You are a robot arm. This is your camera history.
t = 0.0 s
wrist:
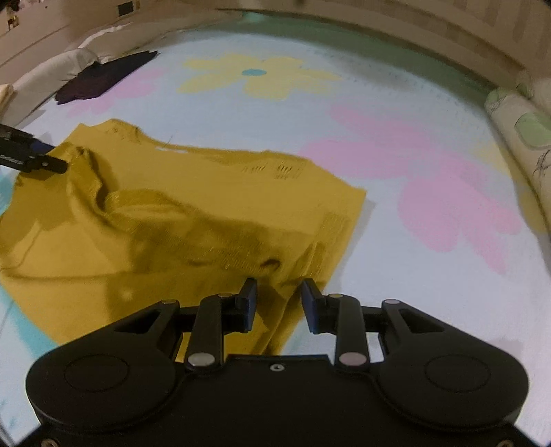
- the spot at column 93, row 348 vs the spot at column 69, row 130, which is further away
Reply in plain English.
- The spot at column 69, row 130 is further.
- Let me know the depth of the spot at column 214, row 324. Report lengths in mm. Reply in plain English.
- Close to 75 mm.
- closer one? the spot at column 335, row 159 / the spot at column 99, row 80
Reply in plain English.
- Pretty sure it's the spot at column 335, row 159.
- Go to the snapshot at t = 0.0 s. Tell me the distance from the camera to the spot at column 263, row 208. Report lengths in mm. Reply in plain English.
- Roughly 233 mm from the viewpoint.
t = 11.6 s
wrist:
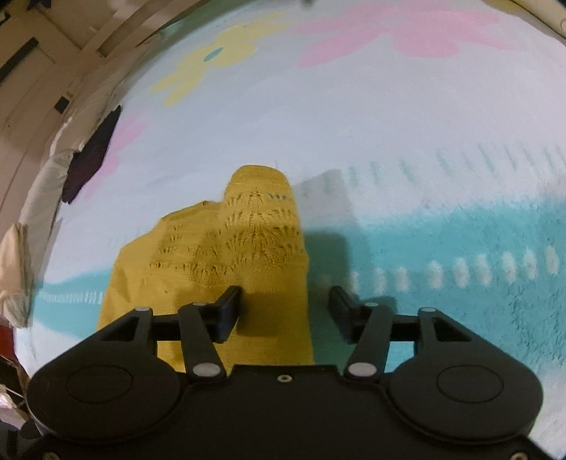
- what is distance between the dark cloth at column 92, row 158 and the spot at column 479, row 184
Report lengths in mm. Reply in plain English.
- About 740 mm.
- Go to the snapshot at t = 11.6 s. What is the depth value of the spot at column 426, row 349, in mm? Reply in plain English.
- Depth: 62 mm.
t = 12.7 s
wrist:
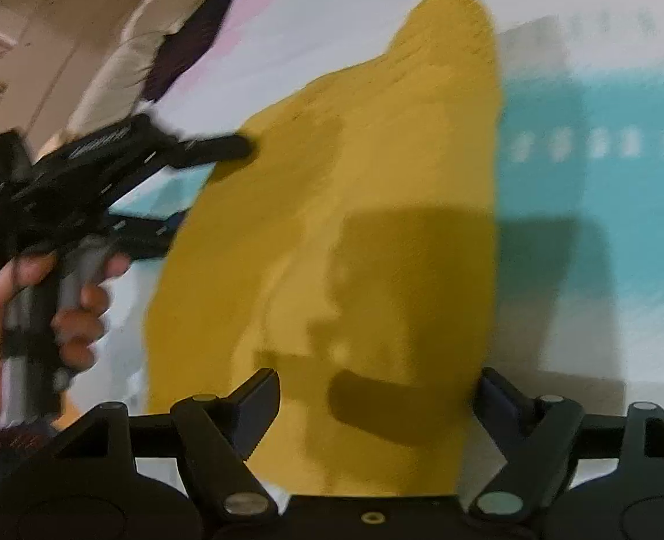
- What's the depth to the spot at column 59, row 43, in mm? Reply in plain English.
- 877 mm, roughly.
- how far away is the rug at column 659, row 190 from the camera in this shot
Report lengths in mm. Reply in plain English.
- 131 mm.
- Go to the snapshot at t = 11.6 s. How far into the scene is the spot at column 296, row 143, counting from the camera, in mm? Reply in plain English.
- About 237 mm from the camera.
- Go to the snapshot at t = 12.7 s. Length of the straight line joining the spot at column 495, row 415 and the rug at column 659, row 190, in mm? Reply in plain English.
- Roughly 113 mm in a straight line.
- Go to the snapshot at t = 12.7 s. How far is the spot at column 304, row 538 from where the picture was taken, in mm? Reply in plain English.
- It's 50 mm away.
